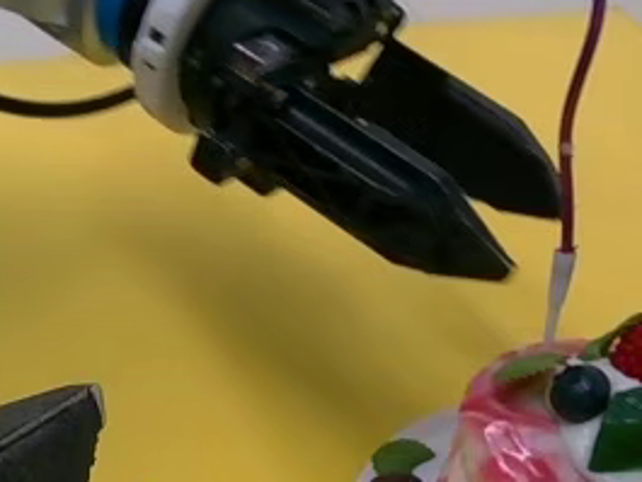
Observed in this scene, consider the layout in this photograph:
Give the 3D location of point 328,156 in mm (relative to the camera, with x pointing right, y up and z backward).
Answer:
(2, 21, -240)

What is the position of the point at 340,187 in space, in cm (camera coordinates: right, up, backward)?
(0.5, 1.3, -24.2)

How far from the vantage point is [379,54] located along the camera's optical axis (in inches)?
11.37

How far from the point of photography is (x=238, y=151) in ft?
0.858

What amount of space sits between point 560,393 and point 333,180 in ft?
0.254

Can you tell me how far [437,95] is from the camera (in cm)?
28.8

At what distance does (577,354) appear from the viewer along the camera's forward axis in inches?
8.84

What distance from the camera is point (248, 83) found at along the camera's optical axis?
0.247m

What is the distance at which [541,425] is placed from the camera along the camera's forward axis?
0.210 meters

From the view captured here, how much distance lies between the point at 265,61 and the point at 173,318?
124mm

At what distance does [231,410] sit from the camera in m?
0.308

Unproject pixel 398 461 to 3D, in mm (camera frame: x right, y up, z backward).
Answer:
(21, -60, -255)

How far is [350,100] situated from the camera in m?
0.276

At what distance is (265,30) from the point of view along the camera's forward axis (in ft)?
0.831

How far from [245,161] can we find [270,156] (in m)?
0.013

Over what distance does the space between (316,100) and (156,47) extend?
0.154 ft
